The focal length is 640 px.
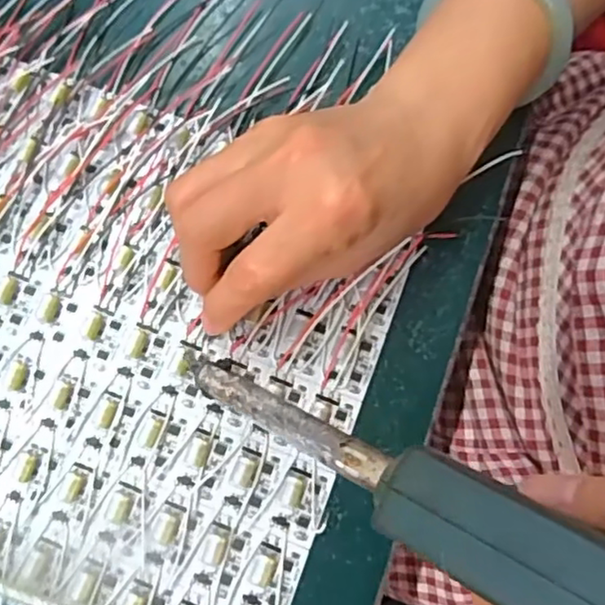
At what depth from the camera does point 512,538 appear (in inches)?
6.44

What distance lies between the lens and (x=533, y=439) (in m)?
0.361

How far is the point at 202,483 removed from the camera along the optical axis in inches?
10.62

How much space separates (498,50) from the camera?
11.28 inches

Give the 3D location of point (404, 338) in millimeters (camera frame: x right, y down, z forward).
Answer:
(44, 19, 310)

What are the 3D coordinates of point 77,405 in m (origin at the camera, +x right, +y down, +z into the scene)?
(-0.104, 0.048, 0.273)

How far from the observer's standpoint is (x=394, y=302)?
31.3cm

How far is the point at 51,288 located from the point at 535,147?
0.926 ft

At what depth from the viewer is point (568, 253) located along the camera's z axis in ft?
1.204

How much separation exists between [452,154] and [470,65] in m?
0.039

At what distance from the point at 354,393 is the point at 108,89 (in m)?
0.199

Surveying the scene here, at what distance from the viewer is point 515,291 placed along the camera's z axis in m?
0.379

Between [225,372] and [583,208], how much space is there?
231 millimetres

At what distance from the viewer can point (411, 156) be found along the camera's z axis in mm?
257

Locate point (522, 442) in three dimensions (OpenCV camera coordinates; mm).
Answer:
(113, 78, 361)

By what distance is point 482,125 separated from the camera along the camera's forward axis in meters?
0.286
